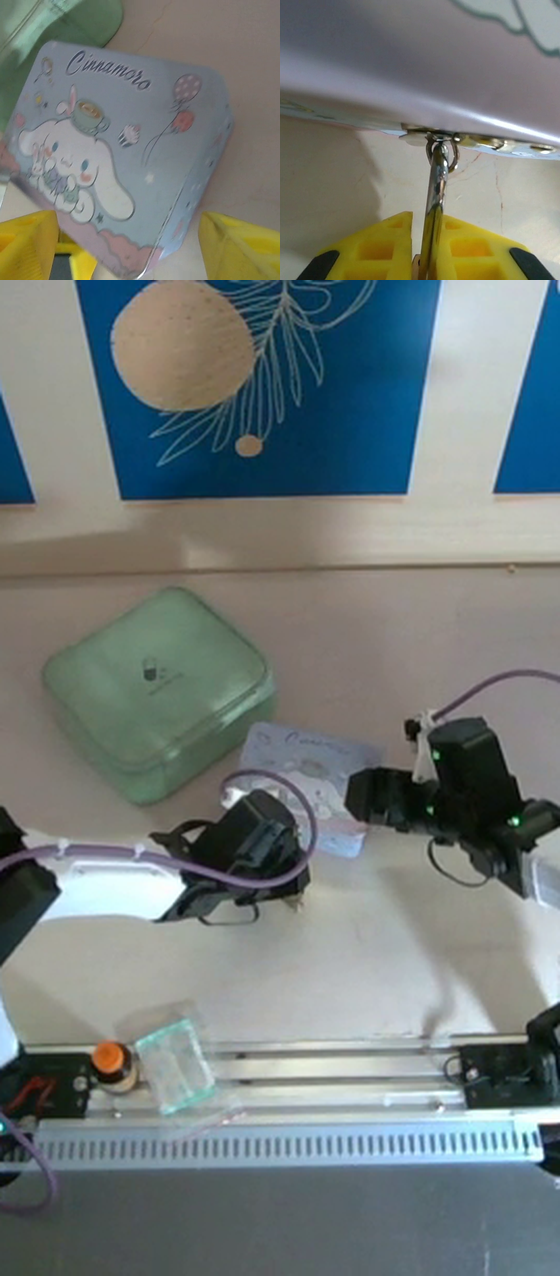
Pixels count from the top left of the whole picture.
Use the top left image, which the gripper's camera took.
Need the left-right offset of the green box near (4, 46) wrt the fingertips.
Left by 5.0 inches
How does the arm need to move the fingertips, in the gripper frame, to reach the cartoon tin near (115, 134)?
Left by 0.3 inches, then up by 0.3 inches, then forward by 2.6 inches
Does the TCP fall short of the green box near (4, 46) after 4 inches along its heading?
Yes
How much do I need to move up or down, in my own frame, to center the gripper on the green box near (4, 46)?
Up by 2.1 inches
